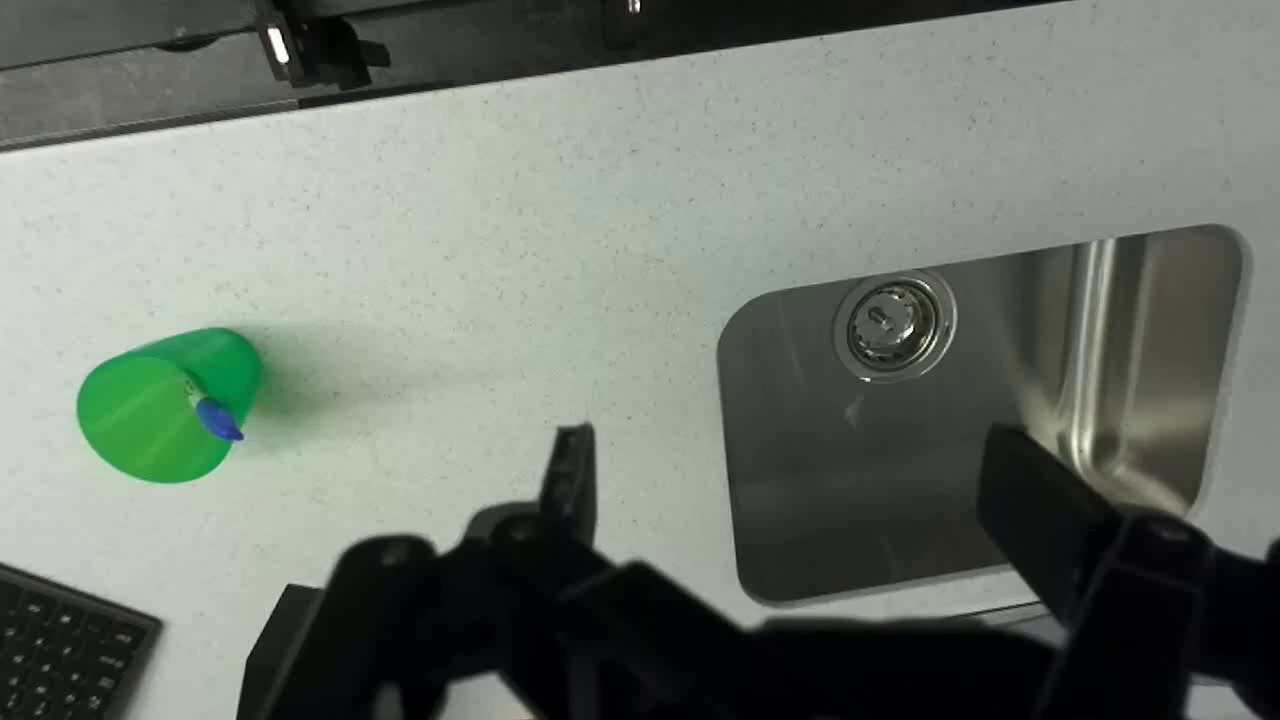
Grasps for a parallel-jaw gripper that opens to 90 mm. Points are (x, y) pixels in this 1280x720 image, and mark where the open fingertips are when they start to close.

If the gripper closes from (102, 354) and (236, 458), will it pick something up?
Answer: Yes

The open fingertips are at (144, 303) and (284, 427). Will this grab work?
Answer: No

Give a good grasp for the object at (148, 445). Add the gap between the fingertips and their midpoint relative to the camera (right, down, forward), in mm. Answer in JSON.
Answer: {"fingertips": [[111, 342], [245, 452]], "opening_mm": 90, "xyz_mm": [-261, 20, 414]}

